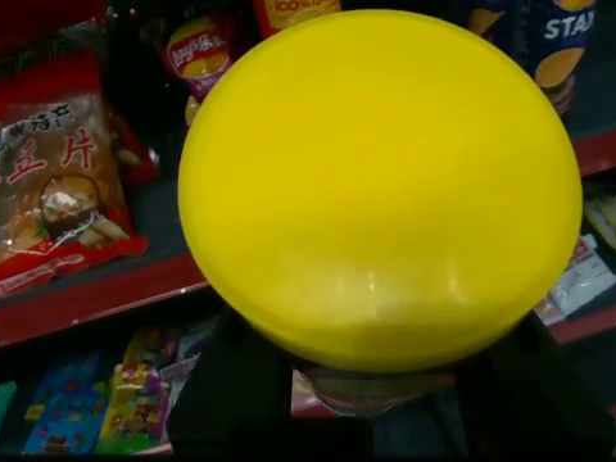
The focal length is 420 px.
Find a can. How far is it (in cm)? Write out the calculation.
Pixel: (553, 23)
Opposite edges: (511, 38), (580, 58)
Apparent size = sqrt((580 - 511)**2 + (58 - 38)**2) = 72 px
True size ~ 7.2 cm
Depth = focal length * true size / apparent size = 420 * 7.2 / 72 = 42.0 cm
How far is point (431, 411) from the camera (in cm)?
108.7
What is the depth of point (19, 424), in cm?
78.6
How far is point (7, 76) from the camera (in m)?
0.538
